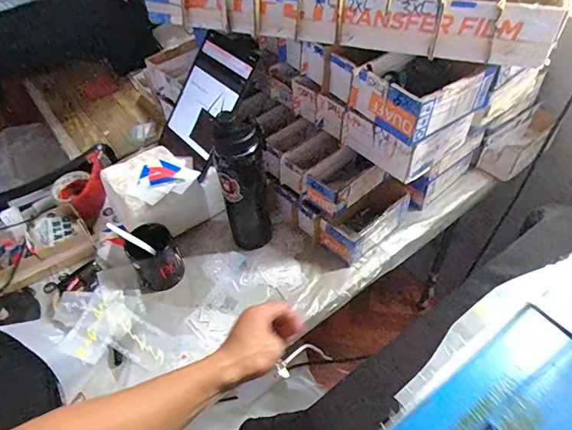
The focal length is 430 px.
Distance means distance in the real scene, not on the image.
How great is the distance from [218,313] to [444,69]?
53.3 cm

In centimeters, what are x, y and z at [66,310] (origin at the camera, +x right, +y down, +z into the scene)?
(-38.1, 16.5, 72.8)

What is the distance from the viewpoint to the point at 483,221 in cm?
104.6

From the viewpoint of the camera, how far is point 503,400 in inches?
14.69

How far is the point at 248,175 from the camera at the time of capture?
80.8 cm

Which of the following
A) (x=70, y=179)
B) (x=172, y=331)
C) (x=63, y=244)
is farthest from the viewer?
(x=70, y=179)

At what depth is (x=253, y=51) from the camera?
79.8 cm

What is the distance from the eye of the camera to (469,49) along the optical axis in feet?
1.95

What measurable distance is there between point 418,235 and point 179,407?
0.56m

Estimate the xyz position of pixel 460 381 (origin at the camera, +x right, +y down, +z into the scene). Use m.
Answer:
(0.154, 0.148, 0.388)

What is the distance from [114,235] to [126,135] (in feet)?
1.31

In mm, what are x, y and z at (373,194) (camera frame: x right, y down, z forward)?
(165, -39, 834)

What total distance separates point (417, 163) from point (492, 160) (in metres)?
0.30

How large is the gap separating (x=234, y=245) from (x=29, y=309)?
1.269ft

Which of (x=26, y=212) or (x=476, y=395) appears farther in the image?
(x=26, y=212)

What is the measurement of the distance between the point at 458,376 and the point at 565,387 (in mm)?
86

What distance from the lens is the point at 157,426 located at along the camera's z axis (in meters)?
0.42

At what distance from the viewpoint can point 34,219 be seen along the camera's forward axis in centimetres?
83.3

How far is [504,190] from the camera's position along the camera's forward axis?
977 millimetres

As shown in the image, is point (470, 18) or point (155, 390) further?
point (470, 18)

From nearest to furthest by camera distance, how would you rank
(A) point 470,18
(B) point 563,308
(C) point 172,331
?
(B) point 563,308 < (A) point 470,18 < (C) point 172,331

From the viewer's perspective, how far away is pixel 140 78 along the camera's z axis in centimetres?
128.2

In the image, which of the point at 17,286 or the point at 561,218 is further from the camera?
the point at 17,286
